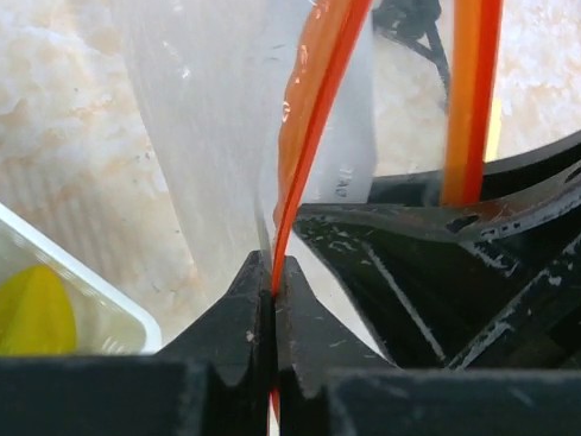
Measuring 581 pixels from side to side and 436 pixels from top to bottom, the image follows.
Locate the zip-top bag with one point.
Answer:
(212, 59)

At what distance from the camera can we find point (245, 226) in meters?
0.37

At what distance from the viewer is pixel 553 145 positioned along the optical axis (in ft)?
0.51

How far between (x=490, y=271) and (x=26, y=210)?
0.27 m

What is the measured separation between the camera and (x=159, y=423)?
32 millimetres

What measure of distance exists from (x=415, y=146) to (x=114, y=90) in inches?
9.95

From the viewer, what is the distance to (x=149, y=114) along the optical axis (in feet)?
1.12

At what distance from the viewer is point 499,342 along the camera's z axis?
135 millimetres

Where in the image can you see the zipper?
(330,48)

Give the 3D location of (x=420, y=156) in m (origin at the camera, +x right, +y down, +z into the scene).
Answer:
(0.112, -0.054, 0.448)

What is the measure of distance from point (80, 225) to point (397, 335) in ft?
0.73

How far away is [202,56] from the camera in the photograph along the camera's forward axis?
1.175 ft

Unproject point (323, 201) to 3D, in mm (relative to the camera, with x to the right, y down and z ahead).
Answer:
(12, -6, 195)

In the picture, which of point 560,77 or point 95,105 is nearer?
point 95,105

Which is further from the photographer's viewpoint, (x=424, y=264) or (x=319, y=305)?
(x=424, y=264)

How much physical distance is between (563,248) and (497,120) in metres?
0.40

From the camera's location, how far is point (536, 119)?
0.53m

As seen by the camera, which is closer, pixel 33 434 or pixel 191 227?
pixel 33 434

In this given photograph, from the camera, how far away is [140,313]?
0.25m
